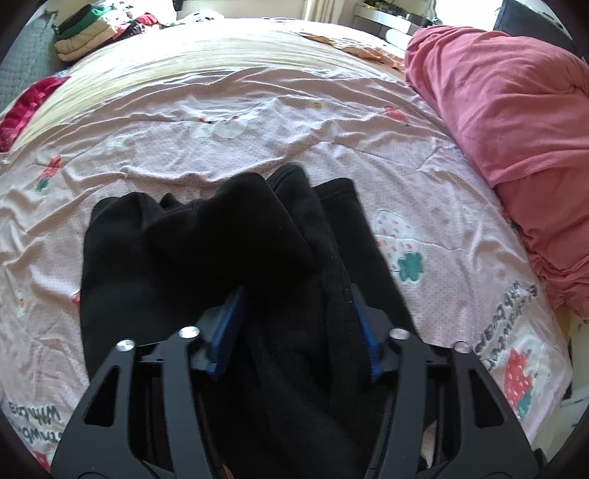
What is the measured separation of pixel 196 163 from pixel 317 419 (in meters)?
0.243

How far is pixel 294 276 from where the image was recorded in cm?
12.1

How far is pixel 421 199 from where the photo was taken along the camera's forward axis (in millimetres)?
234

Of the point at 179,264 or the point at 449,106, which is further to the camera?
the point at 449,106

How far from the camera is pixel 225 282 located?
0.120 meters

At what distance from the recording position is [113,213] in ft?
0.440

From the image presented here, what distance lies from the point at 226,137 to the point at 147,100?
7.53 inches

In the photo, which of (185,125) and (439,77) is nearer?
(185,125)

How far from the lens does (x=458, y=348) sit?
6.0 cm

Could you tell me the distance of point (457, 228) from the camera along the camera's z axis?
8.67 inches

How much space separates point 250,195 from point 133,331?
0.109 meters

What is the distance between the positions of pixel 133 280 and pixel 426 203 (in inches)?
11.51

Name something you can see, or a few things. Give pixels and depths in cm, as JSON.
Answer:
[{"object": "black garment", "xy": [206, 250], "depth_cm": 11.4}]

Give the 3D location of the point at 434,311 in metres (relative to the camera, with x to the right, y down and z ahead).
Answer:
(0.126, 0.068, 0.167)

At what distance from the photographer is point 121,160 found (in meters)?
0.210

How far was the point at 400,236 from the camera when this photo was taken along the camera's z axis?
202mm

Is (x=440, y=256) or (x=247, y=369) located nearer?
(x=247, y=369)

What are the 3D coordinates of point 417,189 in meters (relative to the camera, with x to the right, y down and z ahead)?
(0.150, -0.056, 0.243)
